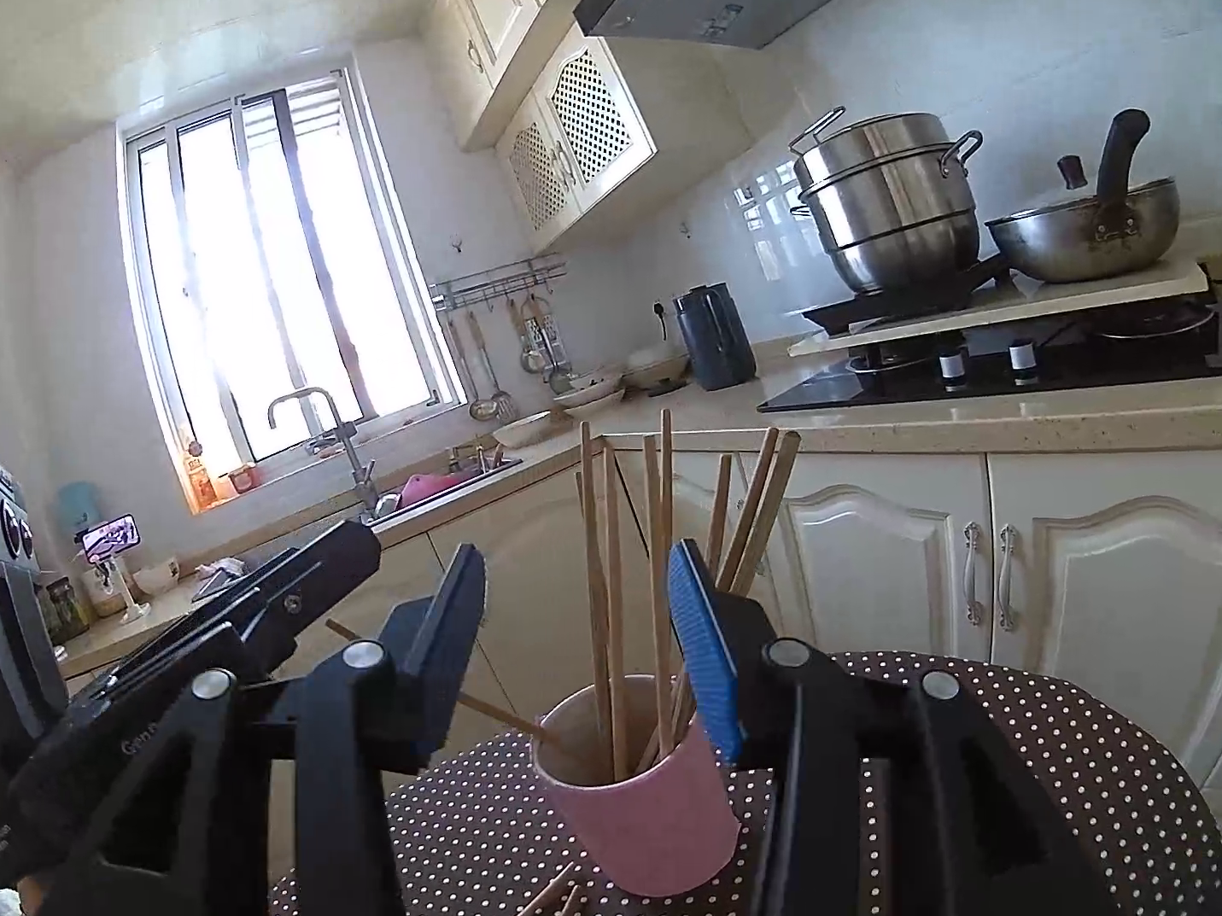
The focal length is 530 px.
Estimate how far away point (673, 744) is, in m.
0.194
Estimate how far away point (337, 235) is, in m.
1.562
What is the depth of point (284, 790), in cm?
79.1
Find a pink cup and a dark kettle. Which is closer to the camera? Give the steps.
Pink cup: at (661, 832), depth ≈ 18.4 cm
Dark kettle: at (709, 319), depth ≈ 113.5 cm
Compare the depths: 18.4 < 113.5
Closer: pink cup
